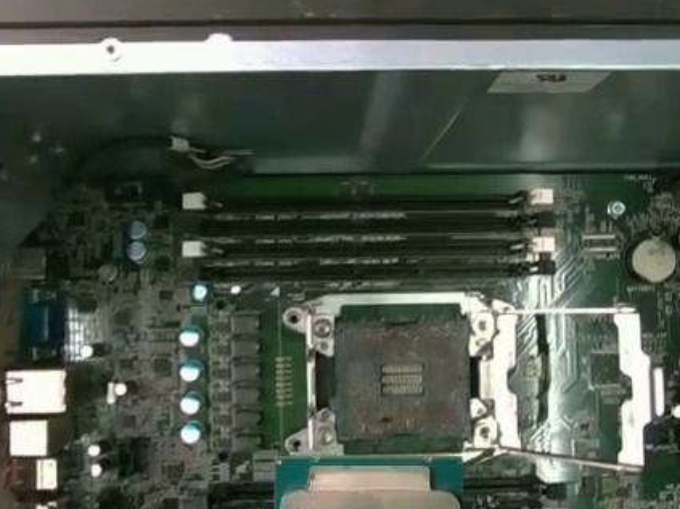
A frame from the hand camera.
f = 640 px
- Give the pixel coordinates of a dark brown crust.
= Not visible
